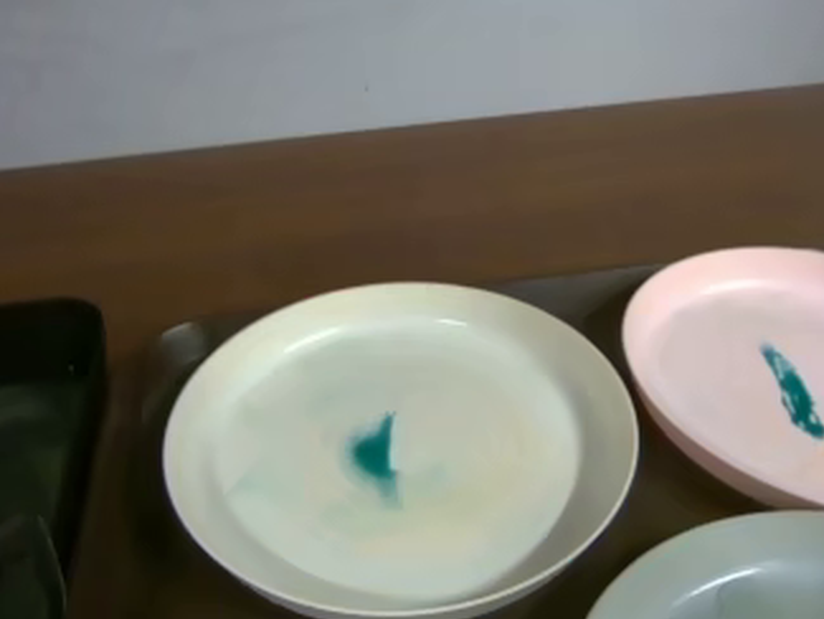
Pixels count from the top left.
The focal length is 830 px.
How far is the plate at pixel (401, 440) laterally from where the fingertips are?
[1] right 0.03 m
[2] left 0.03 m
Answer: 2
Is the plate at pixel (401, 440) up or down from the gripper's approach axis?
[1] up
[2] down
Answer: 2
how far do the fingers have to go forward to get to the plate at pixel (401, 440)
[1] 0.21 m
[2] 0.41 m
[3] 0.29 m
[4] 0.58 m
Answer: 1
